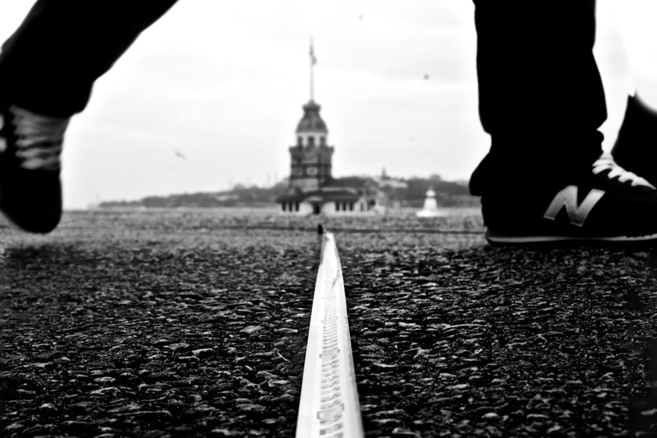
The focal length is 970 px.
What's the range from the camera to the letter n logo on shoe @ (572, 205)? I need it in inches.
47.0 in
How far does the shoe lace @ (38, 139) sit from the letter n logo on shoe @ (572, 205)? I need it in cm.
70.4 cm
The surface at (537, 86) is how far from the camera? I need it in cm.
123.1 cm
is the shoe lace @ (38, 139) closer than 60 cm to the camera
No
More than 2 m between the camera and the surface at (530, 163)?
No
